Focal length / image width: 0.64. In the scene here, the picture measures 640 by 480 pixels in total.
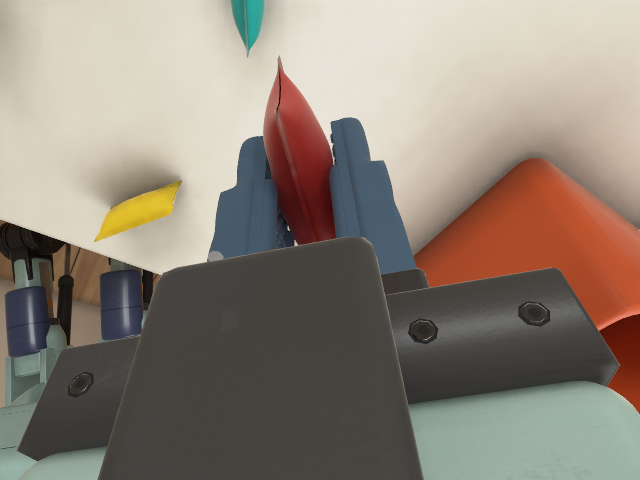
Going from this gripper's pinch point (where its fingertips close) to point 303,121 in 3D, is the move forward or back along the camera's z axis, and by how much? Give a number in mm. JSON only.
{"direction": "back", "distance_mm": 44}

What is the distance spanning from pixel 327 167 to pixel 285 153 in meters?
0.023

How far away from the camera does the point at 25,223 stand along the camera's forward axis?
0.371 meters

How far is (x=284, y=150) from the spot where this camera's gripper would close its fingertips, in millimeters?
45

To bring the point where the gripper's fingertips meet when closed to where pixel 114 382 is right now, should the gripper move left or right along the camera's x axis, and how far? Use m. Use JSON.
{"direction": "left", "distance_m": 0.032}

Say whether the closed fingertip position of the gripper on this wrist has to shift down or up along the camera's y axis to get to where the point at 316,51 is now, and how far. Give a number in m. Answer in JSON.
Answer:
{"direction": "up", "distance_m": 0.099}

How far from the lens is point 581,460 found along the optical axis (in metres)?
0.051

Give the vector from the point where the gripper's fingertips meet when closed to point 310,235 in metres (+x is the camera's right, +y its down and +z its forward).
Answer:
(0.002, 0.028, -0.034)

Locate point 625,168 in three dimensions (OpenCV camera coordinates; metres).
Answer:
(0.269, -0.063, 0.368)

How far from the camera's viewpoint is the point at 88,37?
0.272 m

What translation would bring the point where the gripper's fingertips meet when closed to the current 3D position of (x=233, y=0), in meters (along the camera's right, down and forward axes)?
(-0.044, -0.104, 0.078)

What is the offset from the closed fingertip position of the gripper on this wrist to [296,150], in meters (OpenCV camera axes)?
(-0.002, 0.006, -0.044)

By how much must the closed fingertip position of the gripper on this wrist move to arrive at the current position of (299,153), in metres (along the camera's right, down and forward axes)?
(-0.001, 0.006, -0.043)

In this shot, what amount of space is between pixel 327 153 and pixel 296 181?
18 millimetres

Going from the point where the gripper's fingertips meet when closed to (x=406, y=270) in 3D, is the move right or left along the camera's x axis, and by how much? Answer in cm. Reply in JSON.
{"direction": "right", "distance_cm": 2.3}

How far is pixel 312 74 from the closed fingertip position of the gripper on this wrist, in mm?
166

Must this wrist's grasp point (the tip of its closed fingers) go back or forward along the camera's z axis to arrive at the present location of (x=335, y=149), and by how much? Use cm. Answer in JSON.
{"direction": "back", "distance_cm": 2.4}

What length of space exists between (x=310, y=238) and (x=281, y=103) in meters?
0.043

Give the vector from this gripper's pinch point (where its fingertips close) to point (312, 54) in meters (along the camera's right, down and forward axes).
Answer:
(0.000, -0.098, 0.131)

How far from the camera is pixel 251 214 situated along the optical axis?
11.6cm
